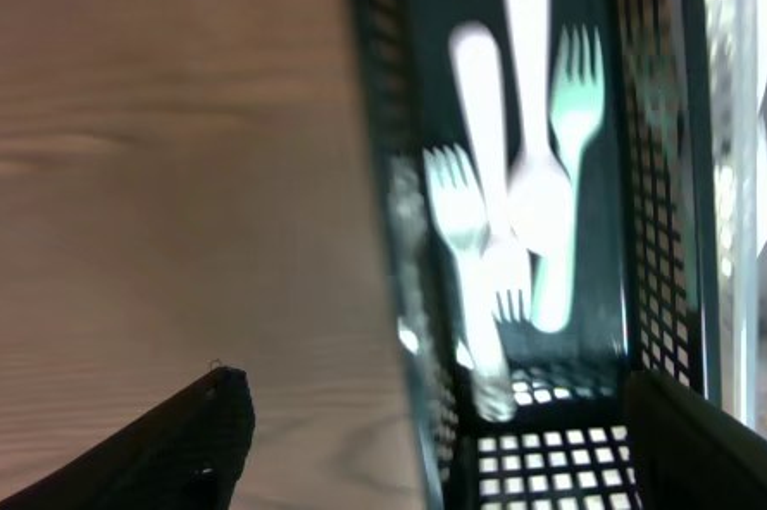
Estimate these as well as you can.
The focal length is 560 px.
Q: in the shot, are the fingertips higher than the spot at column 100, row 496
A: yes
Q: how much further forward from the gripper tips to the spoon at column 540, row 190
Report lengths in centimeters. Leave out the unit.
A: 20.0
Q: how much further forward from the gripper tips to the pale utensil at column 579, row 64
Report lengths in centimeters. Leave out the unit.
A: 22.0
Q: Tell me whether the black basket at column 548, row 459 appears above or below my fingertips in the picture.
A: below
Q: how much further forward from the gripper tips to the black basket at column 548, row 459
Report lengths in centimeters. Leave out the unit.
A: 13.6
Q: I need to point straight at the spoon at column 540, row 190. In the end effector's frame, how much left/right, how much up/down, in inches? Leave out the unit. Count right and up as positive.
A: [2.3, -2.1]
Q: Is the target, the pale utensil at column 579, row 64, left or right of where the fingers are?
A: right
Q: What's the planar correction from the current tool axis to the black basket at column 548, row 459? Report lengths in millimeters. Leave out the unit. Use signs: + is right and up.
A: [65, -183]
